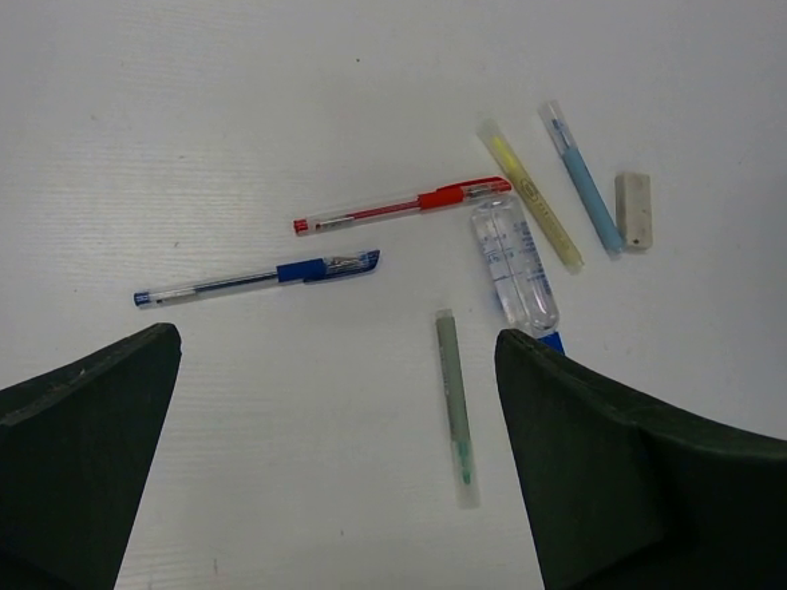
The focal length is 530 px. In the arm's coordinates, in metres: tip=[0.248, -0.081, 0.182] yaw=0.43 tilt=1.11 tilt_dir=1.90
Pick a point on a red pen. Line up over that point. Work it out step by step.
Red pen: at (487, 187)
Spot straight below the gripper: (290, 366)
Offset right in the image ≈ 0.127 m
Offset up in the image ≈ 0.119 m
Image right, in the arm's axes = (cos(yaw), sin(yaw)) = (cos(0.43), sin(0.43)) = (0.909, 0.417)
Image up, in the arm's axes = (-sin(yaw), cos(yaw)) = (-0.417, 0.909)
Move = offset right · image right + offset up · image up = 0.127 · (0.909, 0.417) + 0.119 · (-0.417, 0.909) = (0.066, 0.161) m
Target = tip + move = (0.248, -0.081) + (0.066, 0.161) = (0.314, 0.080) m
Distance to move = √(0.066² + 0.161²) = 0.174 m
Lined up already (within 0.02 m)? 0.174 ≥ 0.02, so no
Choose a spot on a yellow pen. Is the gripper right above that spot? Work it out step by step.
Yellow pen: at (490, 135)
Spot straight below the gripper: (290, 366)
Offset right in the image ≈ 0.132 m
Offset up in the image ≈ 0.159 m
Image right, in the arm's axes = (cos(yaw), sin(yaw)) = (cos(0.43), sin(0.43)) = (0.909, 0.417)
Image up, in the arm's axes = (-sin(yaw), cos(yaw)) = (-0.417, 0.909)
Move = offset right · image right + offset up · image up = 0.132 · (0.909, 0.417) + 0.159 · (-0.417, 0.909) = (0.054, 0.200) m
Target = tip + move = (0.248, -0.081) + (0.054, 0.200) = (0.302, 0.119) m
Distance to move = √(0.054² + 0.200²) = 0.207 m
Lined up (within 0.02 m)? 0.207 ≥ 0.02, so no
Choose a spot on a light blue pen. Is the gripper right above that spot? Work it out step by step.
Light blue pen: at (550, 111)
Spot straight below the gripper: (290, 366)
Offset right in the image ≈ 0.182 m
Offset up in the image ≈ 0.183 m
Image right, in the arm's axes = (cos(yaw), sin(yaw)) = (cos(0.43), sin(0.43)) = (0.909, 0.417)
Image up, in the arm's axes = (-sin(yaw), cos(yaw)) = (-0.417, 0.909)
Move = offset right · image right + offset up · image up = 0.182 · (0.909, 0.417) + 0.183 · (-0.417, 0.909) = (0.089, 0.242) m
Target = tip + move = (0.248, -0.081) + (0.089, 0.242) = (0.337, 0.161) m
Distance to move = √(0.089² + 0.242²) = 0.258 m
Lined up (within 0.02 m)? 0.258 ≥ 0.02, so no
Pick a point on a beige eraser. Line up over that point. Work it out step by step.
Beige eraser: at (633, 216)
Spot straight below the gripper: (290, 366)
Offset right in the image ≈ 0.234 m
Offset up in the image ≈ 0.105 m
Image right, in the arm's axes = (cos(yaw), sin(yaw)) = (cos(0.43), sin(0.43)) = (0.909, 0.417)
Image up, in the arm's axes = (-sin(yaw), cos(yaw)) = (-0.417, 0.909)
Move = offset right · image right + offset up · image up = 0.234 · (0.909, 0.417) + 0.105 · (-0.417, 0.909) = (0.169, 0.193) m
Target = tip + move = (0.248, -0.081) + (0.169, 0.193) = (0.417, 0.112) m
Distance to move = √(0.169² + 0.193²) = 0.257 m
Lined up already (within 0.02 m)? 0.257 ≥ 0.02, so no
